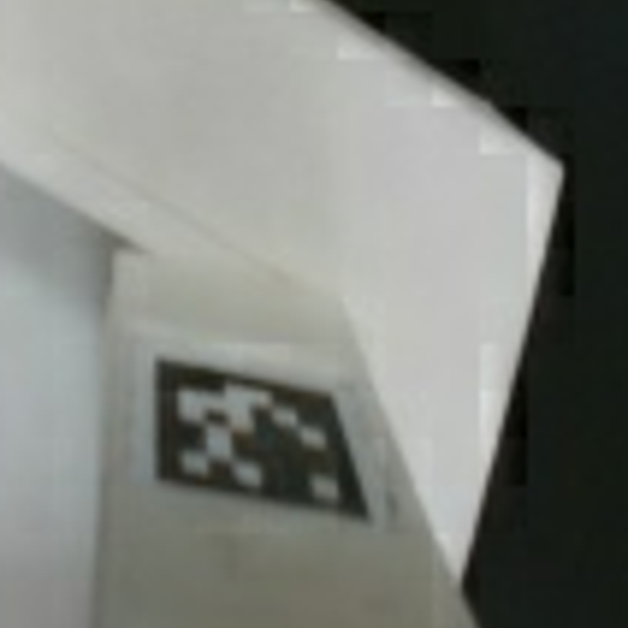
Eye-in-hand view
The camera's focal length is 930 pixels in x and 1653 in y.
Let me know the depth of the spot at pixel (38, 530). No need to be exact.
Roughly 15 cm from the viewpoint.
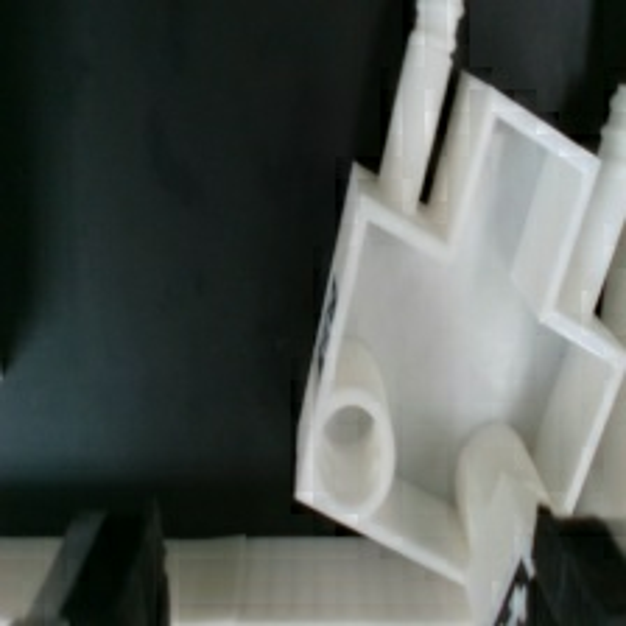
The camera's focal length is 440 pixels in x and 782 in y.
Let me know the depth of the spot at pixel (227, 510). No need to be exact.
Roughly 20 cm from the viewpoint.
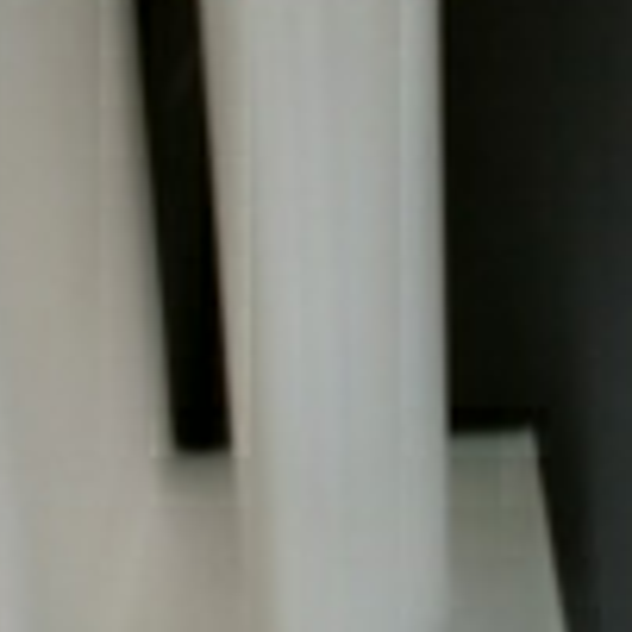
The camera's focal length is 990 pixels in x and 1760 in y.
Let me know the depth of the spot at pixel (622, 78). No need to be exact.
Roughly 8 cm from the viewpoint.
